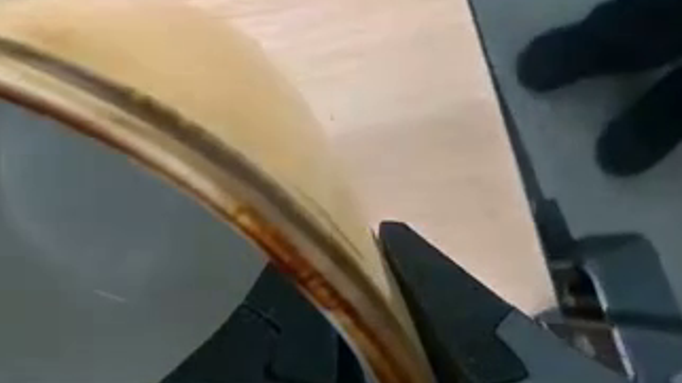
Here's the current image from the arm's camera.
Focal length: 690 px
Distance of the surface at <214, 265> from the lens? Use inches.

5.1 inches.

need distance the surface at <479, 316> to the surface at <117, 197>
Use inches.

3.1 inches.

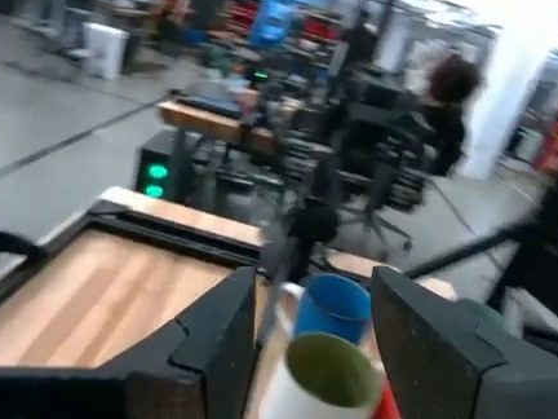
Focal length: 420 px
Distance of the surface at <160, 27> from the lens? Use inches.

221.4 inches.

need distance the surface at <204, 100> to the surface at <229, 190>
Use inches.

38.1 inches.

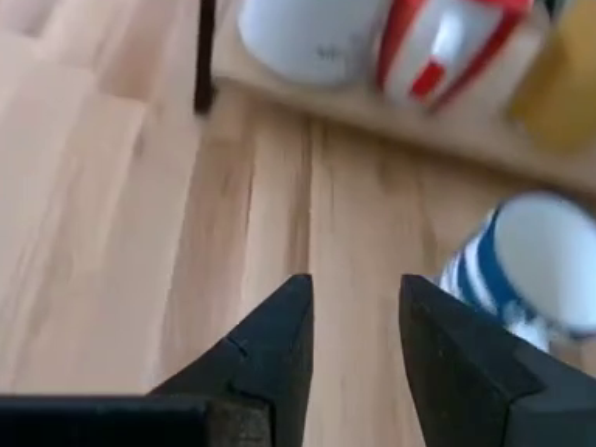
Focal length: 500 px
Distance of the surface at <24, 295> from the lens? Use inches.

11.4 inches.

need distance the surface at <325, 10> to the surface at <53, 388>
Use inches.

10.6 inches.

